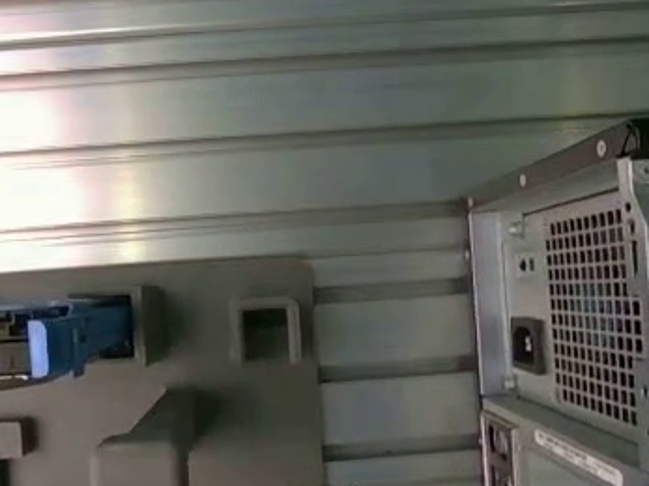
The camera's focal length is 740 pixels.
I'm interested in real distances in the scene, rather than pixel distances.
What distance is there between the spot at x=543, y=210 and the spot at x=582, y=288?
Estimated: 2 inches.

Need depth of the grey holder at x=242, y=453 from the camera.
It's about 14 inches away.

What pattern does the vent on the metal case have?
A grid of small square holes

Find the depth of the spot at x=608, y=107.
The camera is 15 inches from the spot at x=608, y=107.

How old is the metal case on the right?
I can't tell its age from a photo.

Please report the distance between the lens and the spot at x=582, y=288.
It's roughly 11 inches from the lens.

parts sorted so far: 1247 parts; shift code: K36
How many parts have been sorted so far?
1247 parts

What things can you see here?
A ribbed metal surface, a grey holder, a blue part and a metal computer case

